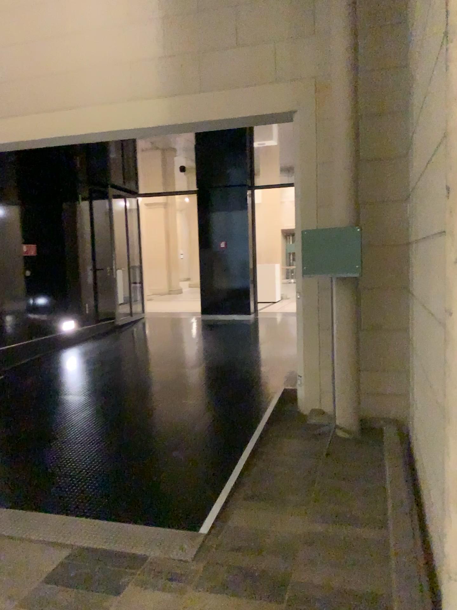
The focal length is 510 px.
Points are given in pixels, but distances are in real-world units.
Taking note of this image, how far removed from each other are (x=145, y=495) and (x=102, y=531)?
1.41 ft

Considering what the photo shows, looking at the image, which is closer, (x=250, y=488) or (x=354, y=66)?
(x=250, y=488)

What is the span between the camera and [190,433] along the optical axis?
4.28 m

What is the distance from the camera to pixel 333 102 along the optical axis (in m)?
4.25

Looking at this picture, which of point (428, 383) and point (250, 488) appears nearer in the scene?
point (428, 383)

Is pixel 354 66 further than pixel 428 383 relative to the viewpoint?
Yes

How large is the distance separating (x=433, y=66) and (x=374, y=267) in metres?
2.55

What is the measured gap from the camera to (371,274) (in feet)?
16.0

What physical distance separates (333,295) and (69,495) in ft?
8.43

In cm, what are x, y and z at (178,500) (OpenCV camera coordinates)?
(-33, 127, 327)

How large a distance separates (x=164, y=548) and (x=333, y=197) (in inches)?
116

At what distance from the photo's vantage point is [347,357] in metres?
4.41

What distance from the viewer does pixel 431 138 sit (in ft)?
8.28

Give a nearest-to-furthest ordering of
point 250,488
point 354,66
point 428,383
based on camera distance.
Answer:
point 428,383 < point 250,488 < point 354,66

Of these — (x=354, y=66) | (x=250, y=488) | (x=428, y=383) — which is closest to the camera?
(x=428, y=383)

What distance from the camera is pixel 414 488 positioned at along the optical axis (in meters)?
3.18

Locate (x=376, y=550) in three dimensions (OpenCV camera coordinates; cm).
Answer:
(77, 130, 267)

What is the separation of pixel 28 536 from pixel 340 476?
2.07 m

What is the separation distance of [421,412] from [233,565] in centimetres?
133

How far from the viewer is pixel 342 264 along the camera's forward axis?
414 centimetres

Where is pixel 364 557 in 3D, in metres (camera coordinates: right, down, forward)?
(0.70, 1.31, 2.63)

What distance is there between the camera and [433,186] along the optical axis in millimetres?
2207

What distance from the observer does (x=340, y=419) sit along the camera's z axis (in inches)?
177
